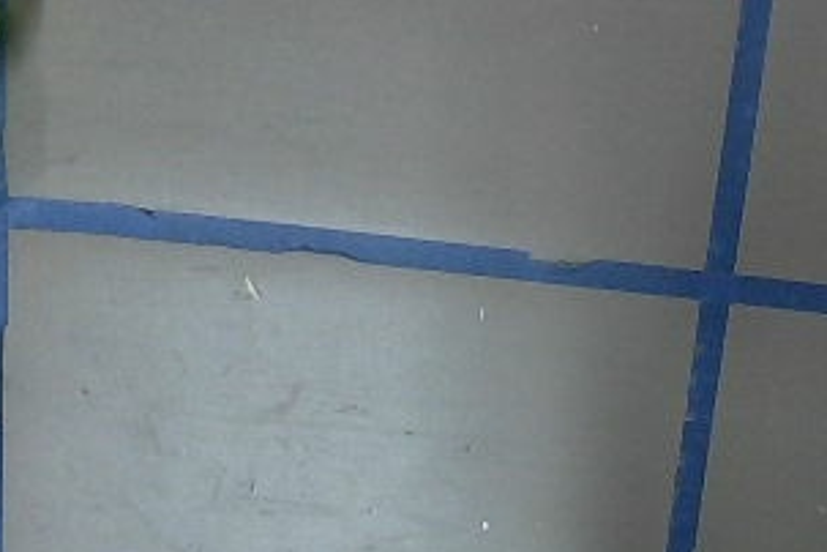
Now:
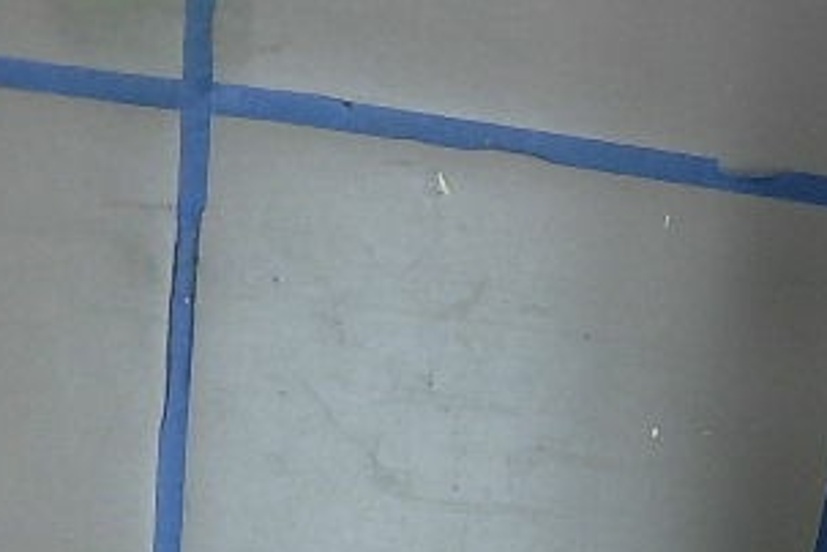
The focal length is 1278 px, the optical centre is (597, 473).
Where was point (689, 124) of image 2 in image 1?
[496, 218]
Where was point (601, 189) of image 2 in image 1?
[413, 286]
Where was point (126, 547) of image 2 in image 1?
out of view
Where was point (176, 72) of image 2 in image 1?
out of view
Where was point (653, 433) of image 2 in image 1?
[483, 526]
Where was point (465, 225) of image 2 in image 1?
[277, 328]
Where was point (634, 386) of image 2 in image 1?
[460, 481]
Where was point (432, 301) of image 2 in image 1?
[248, 406]
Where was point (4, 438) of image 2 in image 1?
out of view
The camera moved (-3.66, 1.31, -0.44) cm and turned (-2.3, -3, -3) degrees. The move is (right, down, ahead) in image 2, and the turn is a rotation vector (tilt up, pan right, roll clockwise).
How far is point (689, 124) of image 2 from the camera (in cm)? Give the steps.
Match in image 1: (496, 218)
Lens distortion: small
With the camera's turn undone = (496, 218) rotated by (2.3, 3, 3) degrees = (577, 162)
Disparity in x = 577 - 689 = -112 px
Pixels from centre = 577 - 597 = -20 px
Depth = (focal length * move right - pixels from centre * move ahead) / disparity = (1278 * (-3.66) - (-20) * (-0.44)) / (-112) = (-4677.48 - 8.8) / (-112) = -4686.28 / (-112) = 41.8 cm
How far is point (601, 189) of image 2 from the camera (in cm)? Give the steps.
Match in image 1: (413, 286)
Lens distortion: small
With the camera's turn undone = (413, 286) rotated by (2.3, 3, 3) degrees = (491, 227)
Disparity in x = 491 - 601 = -110 px
Pixels from centre = 491 - 597 = -106 px
Depth = (focal length * move right - pixels from centre * move ahead) / disparity = (1278 * (-3.66) - (-106) * (-0.44)) / (-110) = (-4677.48 - 46.64) / (-110) = -4724.12 / (-110) = 42.9 cm
